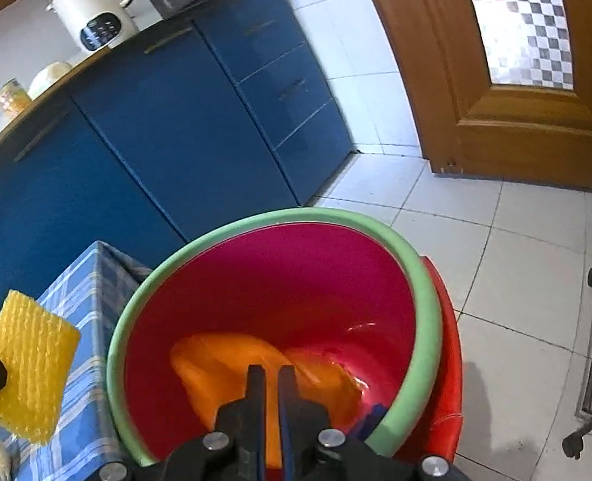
What's the depth to the spot at (141, 192) (centimetres)?
71.5 cm
Next, the distance between the spot at (134, 244) and the spot at (213, 89). (in centimetres)
45.6 cm
Distance of the spot at (213, 89) from the lens (centimetres)?
80.6 cm
Camera-to-spot at (305, 413) range (centimetres)?
8.6 cm
Determine whether the spot at (360, 432) is located at a distance greater than 41 cm from the camera.
No
Tell me how far it is between the spot at (360, 432) and the spot at (345, 22). (in centimetres)
110.8 cm
How far off is the spot at (305, 413) from the spot at (141, 192) (centimetres)?
74.6 cm
